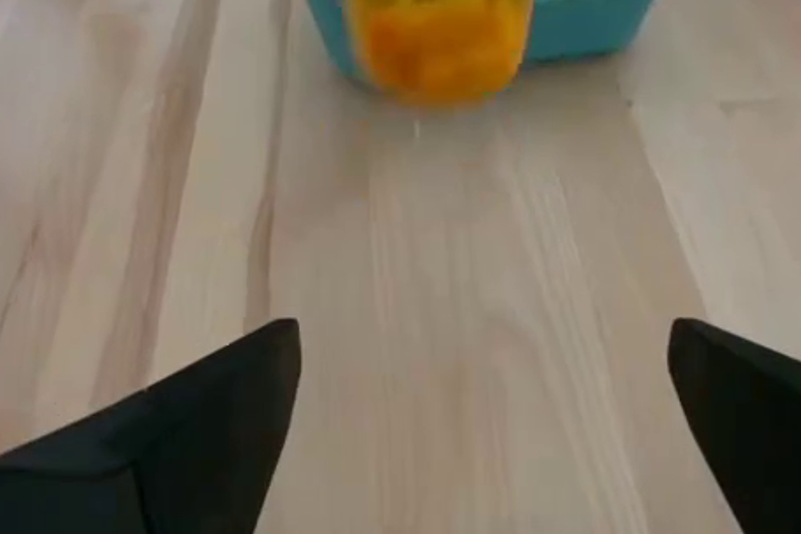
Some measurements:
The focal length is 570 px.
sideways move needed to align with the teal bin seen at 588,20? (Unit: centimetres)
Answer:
7.0 centimetres right
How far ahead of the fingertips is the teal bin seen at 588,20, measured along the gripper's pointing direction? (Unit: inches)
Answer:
approximately 8.5 inches
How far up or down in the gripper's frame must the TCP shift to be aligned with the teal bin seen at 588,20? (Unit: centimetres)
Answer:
5.9 centimetres up
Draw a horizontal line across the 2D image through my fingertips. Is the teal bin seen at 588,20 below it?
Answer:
no
